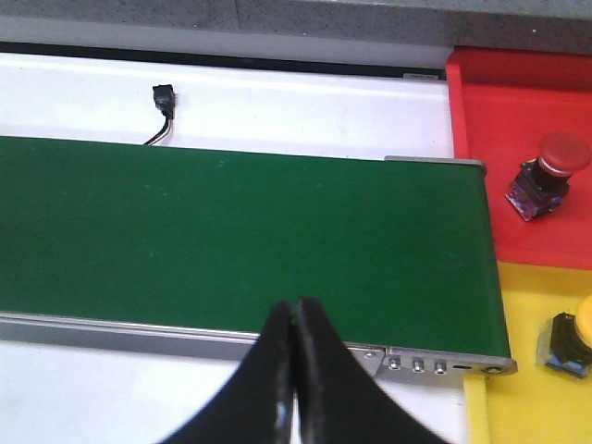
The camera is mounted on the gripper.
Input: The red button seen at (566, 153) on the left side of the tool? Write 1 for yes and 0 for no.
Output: 0
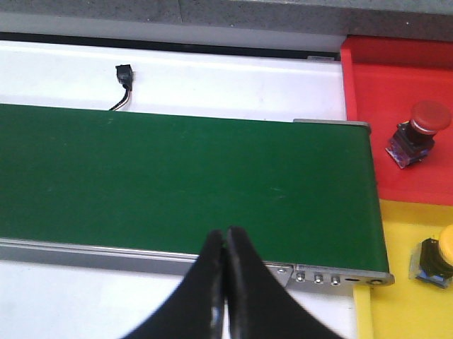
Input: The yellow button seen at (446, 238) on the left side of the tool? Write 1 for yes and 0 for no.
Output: 0
